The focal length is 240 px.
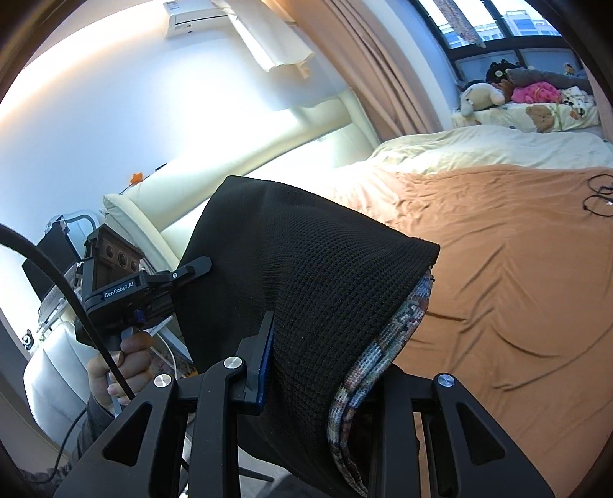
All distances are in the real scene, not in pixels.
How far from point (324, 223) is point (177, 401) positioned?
0.321ft

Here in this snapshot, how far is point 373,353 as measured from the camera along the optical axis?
7.3cm

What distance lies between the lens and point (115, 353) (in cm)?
16.2

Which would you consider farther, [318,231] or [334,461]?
[318,231]

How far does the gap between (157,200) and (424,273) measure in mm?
820

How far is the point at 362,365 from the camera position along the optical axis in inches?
2.82

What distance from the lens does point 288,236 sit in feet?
0.393

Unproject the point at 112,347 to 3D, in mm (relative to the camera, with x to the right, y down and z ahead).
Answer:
(-171, 73, 164)

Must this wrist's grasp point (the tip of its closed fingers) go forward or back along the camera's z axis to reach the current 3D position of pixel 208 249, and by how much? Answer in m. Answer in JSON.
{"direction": "forward", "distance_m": 0.055}

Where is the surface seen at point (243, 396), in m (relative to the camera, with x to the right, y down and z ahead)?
(-0.019, 0.042, 0.070)

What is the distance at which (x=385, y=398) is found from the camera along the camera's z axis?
0.064m

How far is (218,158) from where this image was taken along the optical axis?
2.700 ft

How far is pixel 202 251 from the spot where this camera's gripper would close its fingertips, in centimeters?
11.1

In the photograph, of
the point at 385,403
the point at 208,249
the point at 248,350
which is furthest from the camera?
the point at 208,249

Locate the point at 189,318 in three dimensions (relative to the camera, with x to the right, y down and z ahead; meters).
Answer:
(-0.089, 0.041, 0.177)

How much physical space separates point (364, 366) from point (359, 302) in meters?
0.022

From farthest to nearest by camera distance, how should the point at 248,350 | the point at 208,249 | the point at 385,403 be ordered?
the point at 208,249 > the point at 248,350 > the point at 385,403

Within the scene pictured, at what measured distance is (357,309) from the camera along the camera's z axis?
8.0 cm

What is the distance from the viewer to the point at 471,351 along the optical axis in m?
0.280

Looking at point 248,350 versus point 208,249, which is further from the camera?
point 208,249

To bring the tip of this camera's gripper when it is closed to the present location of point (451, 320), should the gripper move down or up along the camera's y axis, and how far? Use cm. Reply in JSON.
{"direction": "down", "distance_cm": 5.4}

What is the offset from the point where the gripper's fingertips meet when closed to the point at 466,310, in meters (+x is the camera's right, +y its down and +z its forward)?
(0.271, 0.037, 0.213)

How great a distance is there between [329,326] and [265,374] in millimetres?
29

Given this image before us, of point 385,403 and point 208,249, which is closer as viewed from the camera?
point 385,403

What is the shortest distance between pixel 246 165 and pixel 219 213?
2.701 ft

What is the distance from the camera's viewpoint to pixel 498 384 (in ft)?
0.696

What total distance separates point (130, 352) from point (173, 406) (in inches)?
6.23
